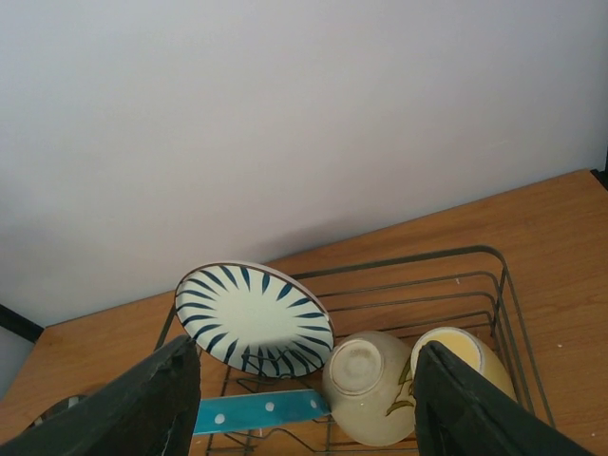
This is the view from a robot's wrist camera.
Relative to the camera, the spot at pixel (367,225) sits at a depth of 61 centimeters.
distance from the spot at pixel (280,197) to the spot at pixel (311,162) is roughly 8 centimeters
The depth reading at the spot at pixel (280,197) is 57 centimeters.
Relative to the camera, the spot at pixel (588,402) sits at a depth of 33 centimeters.
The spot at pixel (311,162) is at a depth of 53 centimeters.
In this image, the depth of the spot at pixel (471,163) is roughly 52 centimeters.
